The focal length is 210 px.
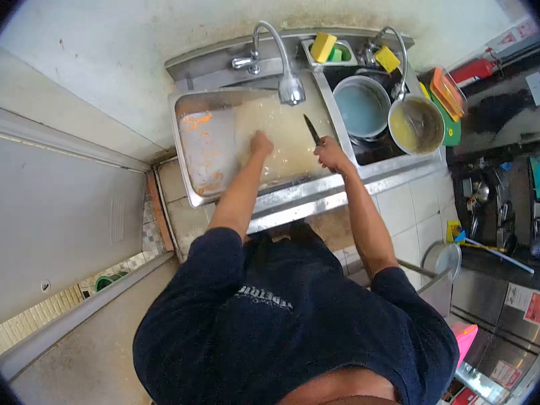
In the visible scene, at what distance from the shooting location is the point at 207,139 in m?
0.61

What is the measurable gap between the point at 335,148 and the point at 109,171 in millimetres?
1131

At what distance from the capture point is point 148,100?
0.63 m

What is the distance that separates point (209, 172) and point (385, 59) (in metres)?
0.82

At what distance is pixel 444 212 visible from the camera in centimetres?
151.9

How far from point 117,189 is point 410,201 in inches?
84.85

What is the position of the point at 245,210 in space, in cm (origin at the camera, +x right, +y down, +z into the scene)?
(-4.9, 1.5, 42.0)

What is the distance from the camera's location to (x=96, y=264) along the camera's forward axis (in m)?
0.91

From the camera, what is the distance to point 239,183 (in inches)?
17.11

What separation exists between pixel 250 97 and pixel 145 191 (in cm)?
109.0

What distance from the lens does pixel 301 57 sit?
61.0cm

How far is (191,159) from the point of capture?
57.1 cm

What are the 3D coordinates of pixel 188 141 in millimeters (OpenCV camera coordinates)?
(-242, -181, 573)

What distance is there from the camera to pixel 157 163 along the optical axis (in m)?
1.24

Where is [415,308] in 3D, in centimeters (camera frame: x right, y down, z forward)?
(21.8, 16.0, 22.6)

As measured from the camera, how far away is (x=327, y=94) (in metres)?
0.64

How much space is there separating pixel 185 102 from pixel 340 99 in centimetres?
75.3

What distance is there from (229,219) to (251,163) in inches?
6.16
